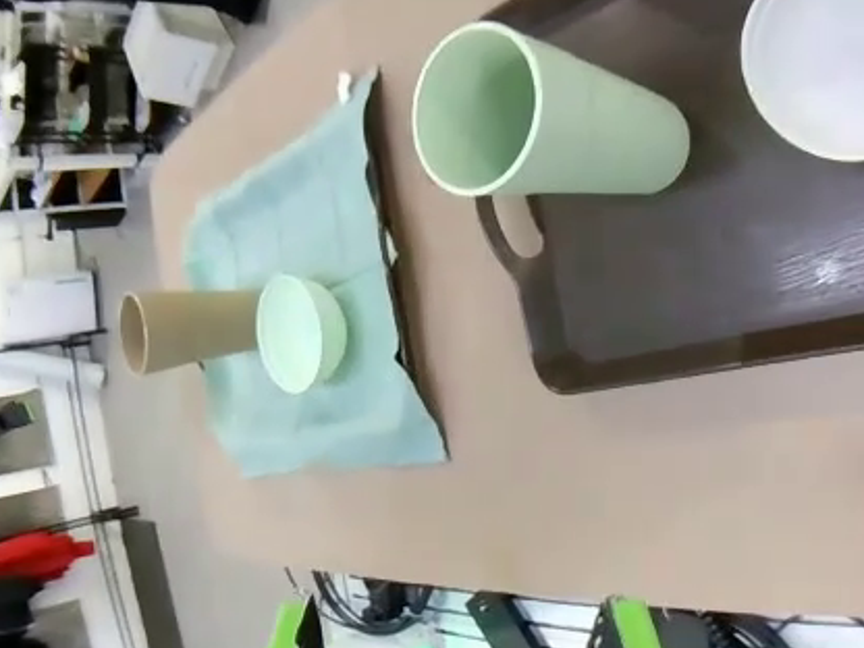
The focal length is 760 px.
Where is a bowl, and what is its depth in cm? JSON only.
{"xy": [302, 318], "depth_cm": 68.5}
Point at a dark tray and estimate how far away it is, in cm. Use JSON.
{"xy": [781, 252], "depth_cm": 40.3}
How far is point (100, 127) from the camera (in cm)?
251.5
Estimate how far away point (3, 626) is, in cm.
342.2
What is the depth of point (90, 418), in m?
3.815
